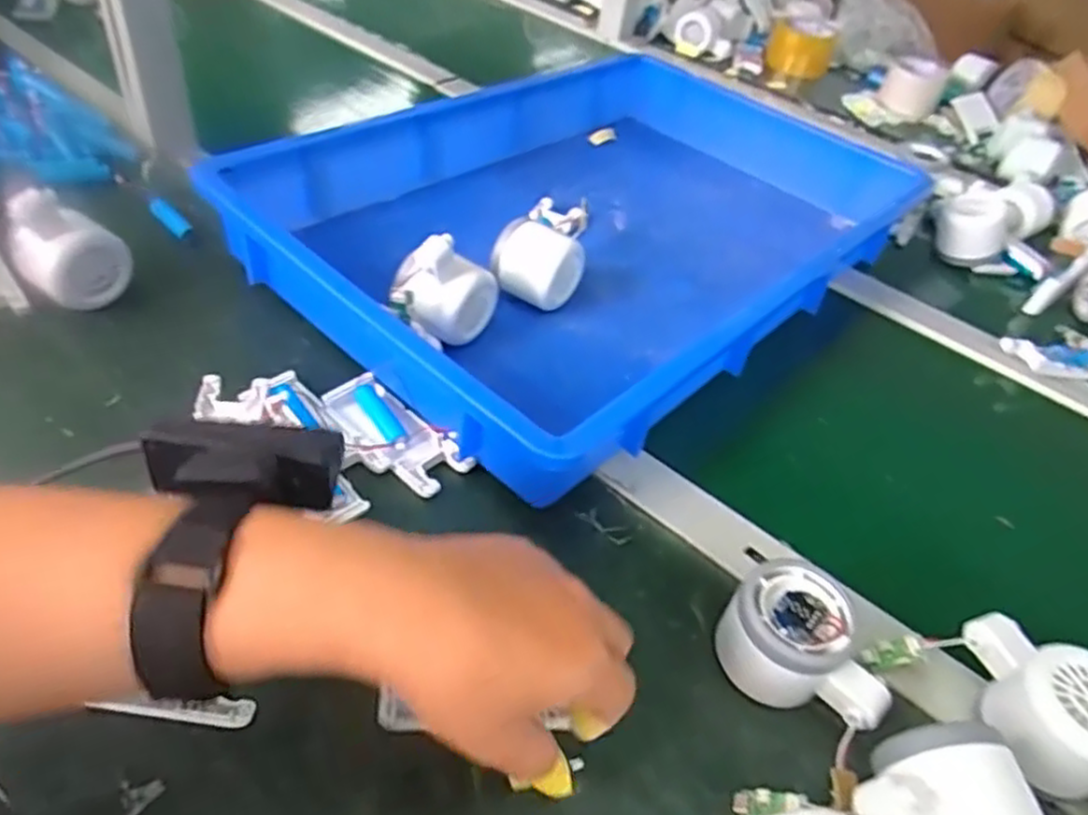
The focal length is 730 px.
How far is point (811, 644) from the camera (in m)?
0.342
